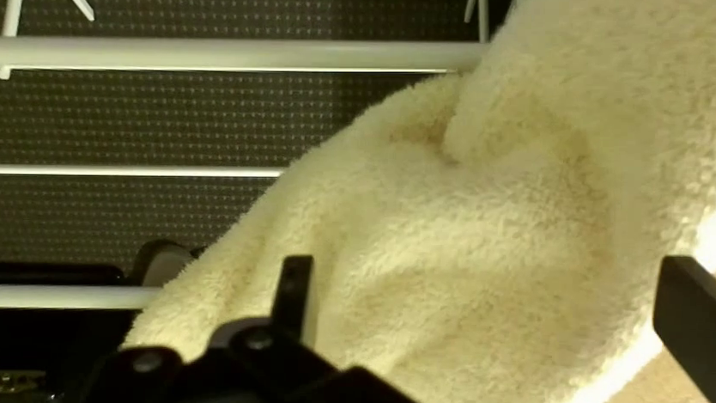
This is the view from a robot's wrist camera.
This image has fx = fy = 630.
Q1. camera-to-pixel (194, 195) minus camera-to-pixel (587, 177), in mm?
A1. 1240 mm

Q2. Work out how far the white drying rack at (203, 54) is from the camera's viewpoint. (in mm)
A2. 213 mm

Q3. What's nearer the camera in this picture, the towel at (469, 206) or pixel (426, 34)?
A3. The towel at (469, 206)

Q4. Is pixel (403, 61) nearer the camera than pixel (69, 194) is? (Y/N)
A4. Y

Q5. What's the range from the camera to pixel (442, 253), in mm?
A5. 206 mm

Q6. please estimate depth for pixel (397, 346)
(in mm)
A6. 230 mm

